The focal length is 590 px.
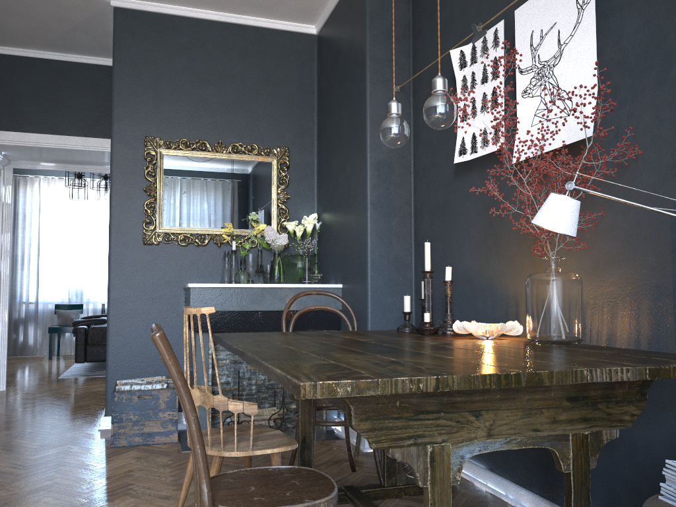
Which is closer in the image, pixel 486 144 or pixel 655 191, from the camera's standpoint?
pixel 655 191

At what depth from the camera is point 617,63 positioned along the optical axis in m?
2.01

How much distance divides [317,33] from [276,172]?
3.83 ft

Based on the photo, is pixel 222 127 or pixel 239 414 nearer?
pixel 239 414

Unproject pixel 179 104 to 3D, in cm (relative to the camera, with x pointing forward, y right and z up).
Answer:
(425, -115, 115)

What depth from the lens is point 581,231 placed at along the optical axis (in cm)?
216

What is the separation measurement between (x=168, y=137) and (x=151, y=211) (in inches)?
22.1

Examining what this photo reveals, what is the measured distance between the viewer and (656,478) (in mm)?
1830

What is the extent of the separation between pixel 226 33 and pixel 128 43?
707mm

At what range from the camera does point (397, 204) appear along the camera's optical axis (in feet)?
11.6

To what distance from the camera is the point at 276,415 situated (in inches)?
156

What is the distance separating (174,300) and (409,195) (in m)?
1.84

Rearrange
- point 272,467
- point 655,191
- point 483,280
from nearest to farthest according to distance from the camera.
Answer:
point 272,467 → point 655,191 → point 483,280

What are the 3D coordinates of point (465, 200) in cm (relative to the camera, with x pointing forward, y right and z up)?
(297, 65, 32)

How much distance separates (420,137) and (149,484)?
238 cm

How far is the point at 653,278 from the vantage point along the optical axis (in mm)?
1851

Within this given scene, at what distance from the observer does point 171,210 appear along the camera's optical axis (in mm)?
4170

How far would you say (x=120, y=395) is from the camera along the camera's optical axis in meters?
3.47

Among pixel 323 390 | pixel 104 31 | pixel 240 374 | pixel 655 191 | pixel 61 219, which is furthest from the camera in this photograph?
pixel 61 219

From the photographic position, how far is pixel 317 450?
3381 millimetres

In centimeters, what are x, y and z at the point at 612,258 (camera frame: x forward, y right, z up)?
(202, 95, 2)

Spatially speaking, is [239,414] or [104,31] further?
[104,31]

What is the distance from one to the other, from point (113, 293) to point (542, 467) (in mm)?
2973
